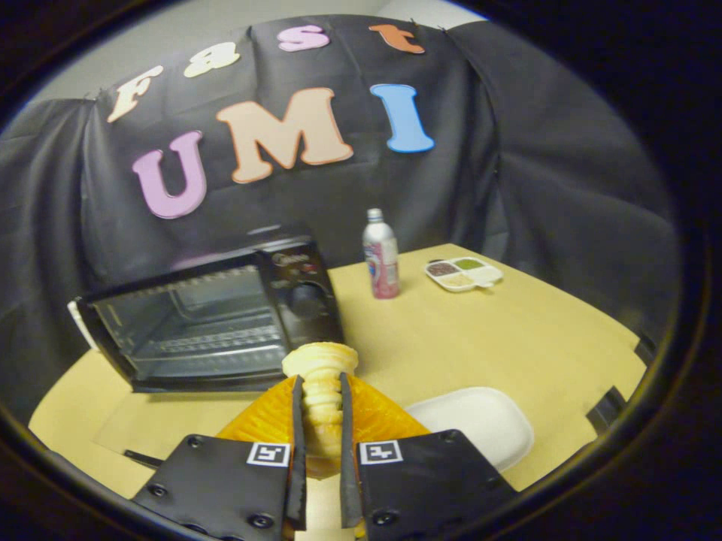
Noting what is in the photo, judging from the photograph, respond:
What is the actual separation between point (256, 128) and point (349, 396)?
2.539 feet

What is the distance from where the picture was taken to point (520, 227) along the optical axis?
776 millimetres

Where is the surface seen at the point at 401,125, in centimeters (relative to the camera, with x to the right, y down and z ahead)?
(14.8, -51.4, 63.4)

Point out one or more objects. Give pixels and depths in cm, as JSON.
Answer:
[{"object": "open black toaster oven", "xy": [212, 320], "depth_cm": 39.8}, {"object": "table", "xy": [513, 338], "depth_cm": 31.8}]

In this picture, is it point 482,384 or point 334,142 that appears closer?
point 482,384

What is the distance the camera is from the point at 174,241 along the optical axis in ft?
2.07

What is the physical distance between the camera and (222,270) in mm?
206

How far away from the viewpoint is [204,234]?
2.118 ft

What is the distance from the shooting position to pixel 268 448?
0.177 feet

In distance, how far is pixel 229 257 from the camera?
0.20m

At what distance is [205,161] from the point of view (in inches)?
22.29

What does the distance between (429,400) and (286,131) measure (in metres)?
0.78

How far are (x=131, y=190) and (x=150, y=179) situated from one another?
9.6 centimetres

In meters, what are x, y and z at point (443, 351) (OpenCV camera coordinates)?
(0.124, 0.132, 0.328)

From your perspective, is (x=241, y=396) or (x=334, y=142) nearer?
(x=241, y=396)

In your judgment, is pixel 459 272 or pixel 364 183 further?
pixel 364 183

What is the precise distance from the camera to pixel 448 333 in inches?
14.48

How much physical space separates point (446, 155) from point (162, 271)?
0.82m
